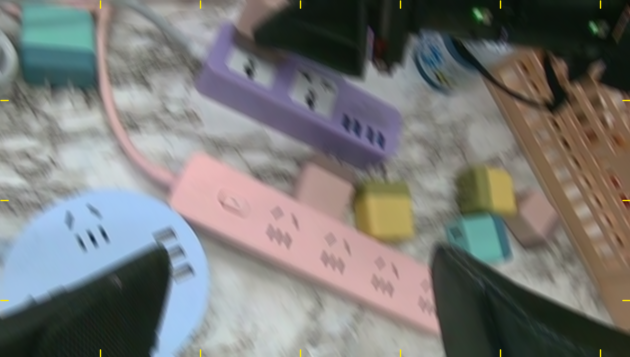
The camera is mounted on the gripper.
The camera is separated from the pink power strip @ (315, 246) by 0.328 m.
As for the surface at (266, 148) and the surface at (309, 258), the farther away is the surface at (266, 148).
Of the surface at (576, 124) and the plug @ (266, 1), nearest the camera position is the plug @ (266, 1).
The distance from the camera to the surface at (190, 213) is 0.299 m.
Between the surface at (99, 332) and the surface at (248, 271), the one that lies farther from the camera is the surface at (248, 271).
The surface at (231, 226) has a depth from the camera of 0.306 m.
